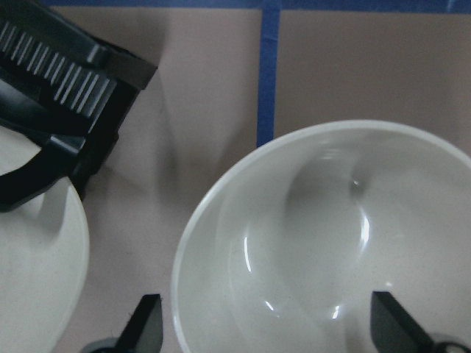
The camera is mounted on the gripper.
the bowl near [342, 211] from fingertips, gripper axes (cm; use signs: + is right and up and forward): 5.2, 3.1, 5.5
